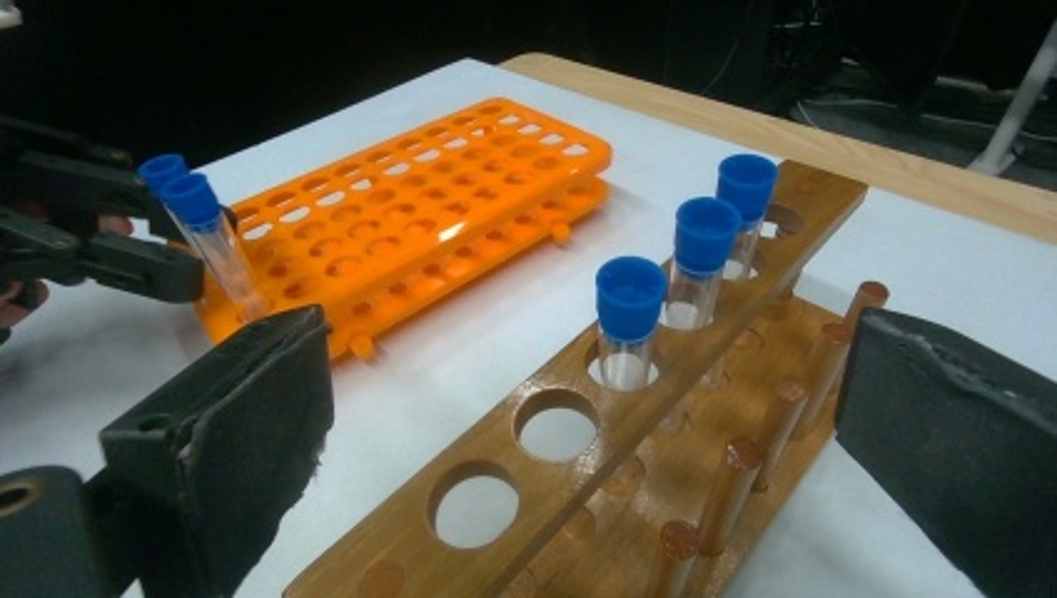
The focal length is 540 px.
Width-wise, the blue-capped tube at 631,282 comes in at 13 mm.
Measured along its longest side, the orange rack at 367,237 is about 209 mm.
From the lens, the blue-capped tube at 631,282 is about 130 mm away.
